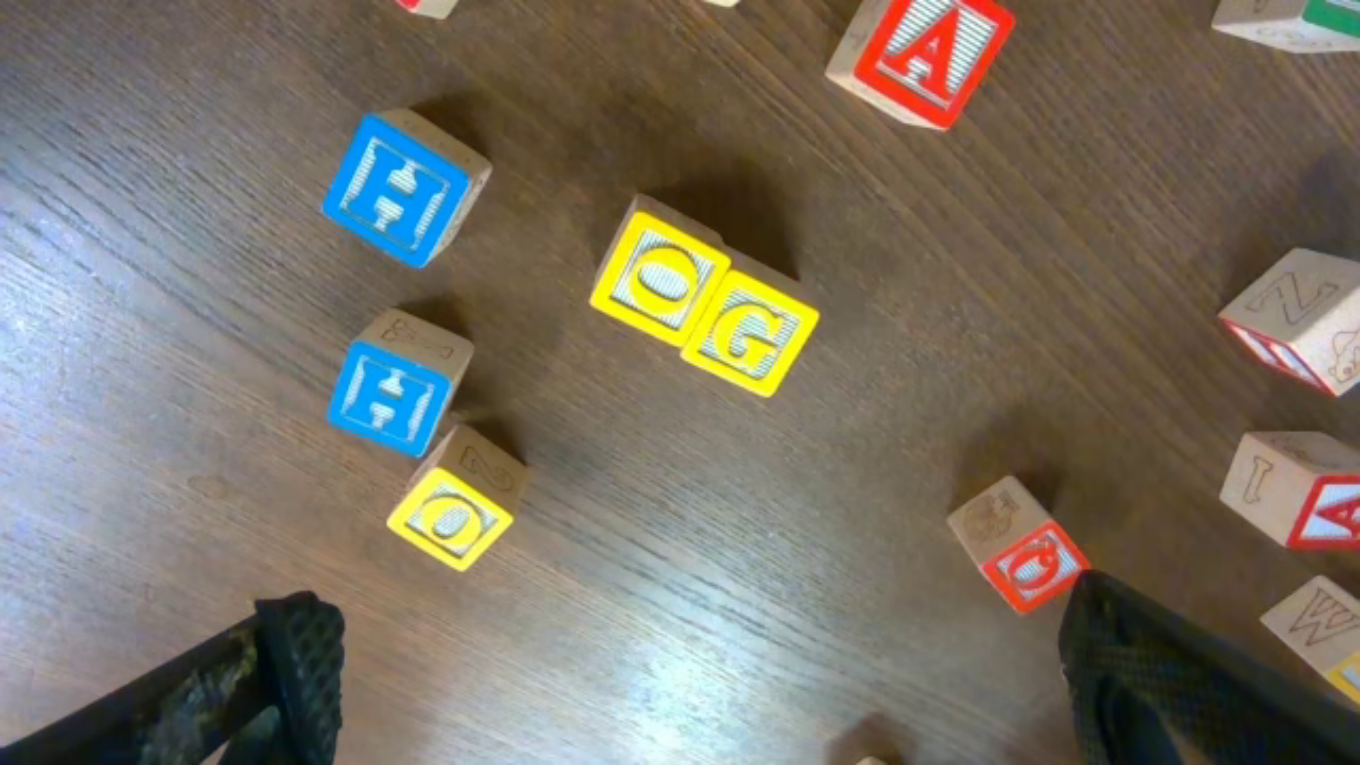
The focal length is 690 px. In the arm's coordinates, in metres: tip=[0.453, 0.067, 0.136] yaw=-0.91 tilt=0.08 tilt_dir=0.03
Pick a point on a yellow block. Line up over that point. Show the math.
Yellow block: at (757, 321)
Spot straight below the gripper: (660, 347)
Error right in the image ~ 0.028 m
Error up in the image ~ 0.008 m
Image right, in the arm's axes = (cos(yaw), sin(yaw)) = (cos(-0.91), sin(-0.91)) = (0.614, -0.790)
Image up, in the arm's axes = (-sin(yaw), cos(yaw)) = (0.790, 0.614)
Move = error right * image right + error up * image up = 0.028 * (0.614, -0.790) + 0.008 * (0.790, 0.614) = (0.024, -0.017) m
Goal = tip + move = (0.453, 0.067) + (0.024, -0.017) = (0.477, 0.050) m
Length of the move = sqrt(0.024**2 + (-0.017)**2) = 0.029 m
Lined up to begin with (within 0.02 m)? 0.029 >= 0.02, so no
